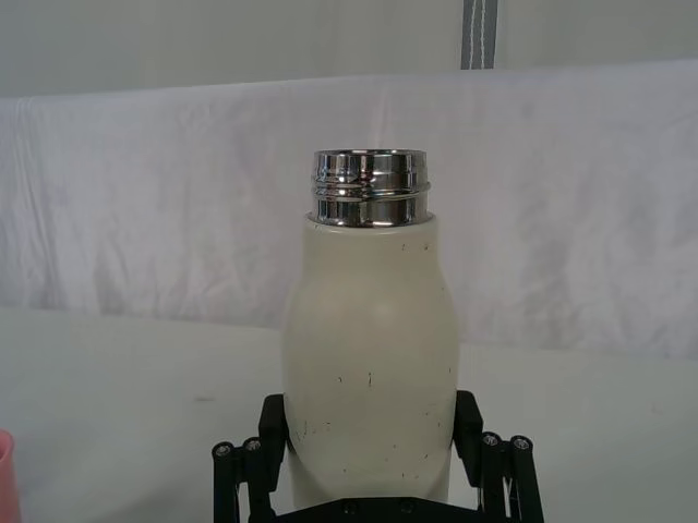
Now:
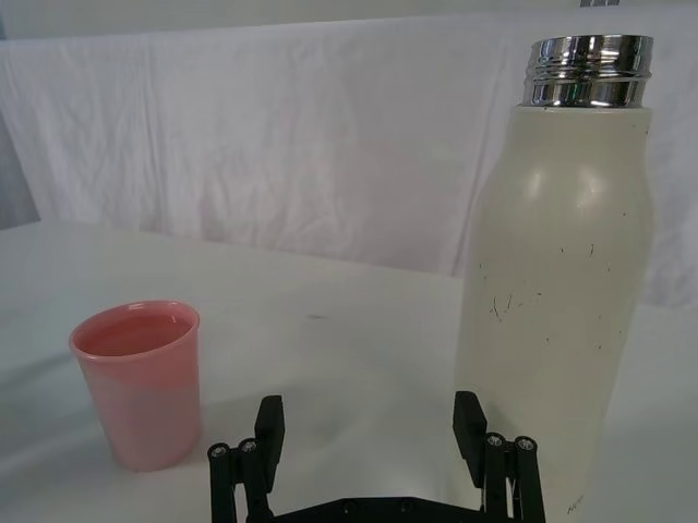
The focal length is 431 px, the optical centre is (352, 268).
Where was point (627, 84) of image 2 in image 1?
[404, 202]
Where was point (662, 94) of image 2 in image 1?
[531, 150]
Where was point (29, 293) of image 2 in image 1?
out of view
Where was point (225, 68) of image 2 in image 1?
[111, 133]
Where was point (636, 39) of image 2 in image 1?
[406, 158]
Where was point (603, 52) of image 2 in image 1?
[375, 173]
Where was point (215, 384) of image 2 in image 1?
[70, 504]
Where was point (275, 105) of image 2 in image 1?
[166, 169]
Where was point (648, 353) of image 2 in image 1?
[539, 406]
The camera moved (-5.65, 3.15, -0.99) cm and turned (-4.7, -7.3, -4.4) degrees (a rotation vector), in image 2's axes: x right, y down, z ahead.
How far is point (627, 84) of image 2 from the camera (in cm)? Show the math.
In image 1: (404, 202)
Lens distortion: small
Without the rotation = (404, 202) rotated by (4.7, 7.3, 4.4) degrees = (469, 170)
Disparity in x = 469 − 627 = -158 px
Pixels from centre = 469 − 352 = 117 px
Depth = (focal length × move right − pixels from centre × move ahead) ÷ disparity = (431 × (-5.65) − 117 × (-0.99)) ÷ (-158) = (-2435.15 − (-115.83)) ÷ (-158) = -2319.32 ÷ (-158) = 14.7 cm
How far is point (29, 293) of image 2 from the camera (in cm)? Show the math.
In image 1: out of view, so can't triangulate
Estimated depth ≈ 49.0 cm
